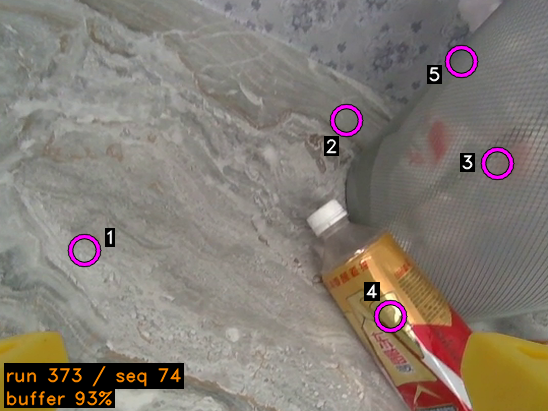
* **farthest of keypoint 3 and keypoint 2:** keypoint 2
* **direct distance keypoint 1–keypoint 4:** 22.0 centimeters
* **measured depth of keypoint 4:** 28.9 centimeters
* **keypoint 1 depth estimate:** 26.7 centimeters
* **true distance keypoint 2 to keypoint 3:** 21.9 centimeters
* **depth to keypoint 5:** 30.0 centimeters
